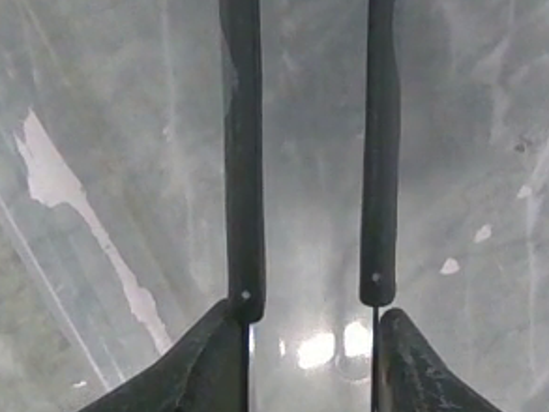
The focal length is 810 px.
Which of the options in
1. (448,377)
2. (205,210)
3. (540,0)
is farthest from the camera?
(205,210)

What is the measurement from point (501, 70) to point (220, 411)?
0.099m

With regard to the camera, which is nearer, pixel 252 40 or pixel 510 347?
pixel 252 40

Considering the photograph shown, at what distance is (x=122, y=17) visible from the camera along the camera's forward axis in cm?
16.9

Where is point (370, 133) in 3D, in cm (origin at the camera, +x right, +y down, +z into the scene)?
(2.1, -1.5, 17.4)

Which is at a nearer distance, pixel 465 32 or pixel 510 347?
pixel 465 32

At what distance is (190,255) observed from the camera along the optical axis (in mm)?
187

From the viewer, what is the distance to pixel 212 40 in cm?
16.9

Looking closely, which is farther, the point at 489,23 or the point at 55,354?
the point at 55,354

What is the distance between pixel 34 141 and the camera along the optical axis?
0.180 m

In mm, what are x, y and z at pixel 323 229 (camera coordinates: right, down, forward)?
(11, 5, 183)

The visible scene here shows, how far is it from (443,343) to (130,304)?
2.94 inches

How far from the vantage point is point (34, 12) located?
0.170 m

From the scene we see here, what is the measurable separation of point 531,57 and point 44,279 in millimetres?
120

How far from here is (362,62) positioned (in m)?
0.169

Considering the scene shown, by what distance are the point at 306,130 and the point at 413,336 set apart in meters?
0.066

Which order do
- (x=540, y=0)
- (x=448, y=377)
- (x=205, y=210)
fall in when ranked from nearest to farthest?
(x=448, y=377) → (x=540, y=0) → (x=205, y=210)

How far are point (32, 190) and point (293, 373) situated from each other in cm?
7.4

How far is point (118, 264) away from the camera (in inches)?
7.44

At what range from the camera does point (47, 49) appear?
6.79 inches

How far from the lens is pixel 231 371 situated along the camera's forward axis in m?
0.118

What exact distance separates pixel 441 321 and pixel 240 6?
0.085m

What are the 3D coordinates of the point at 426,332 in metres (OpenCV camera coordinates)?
(0.037, 0.030, 0.191)
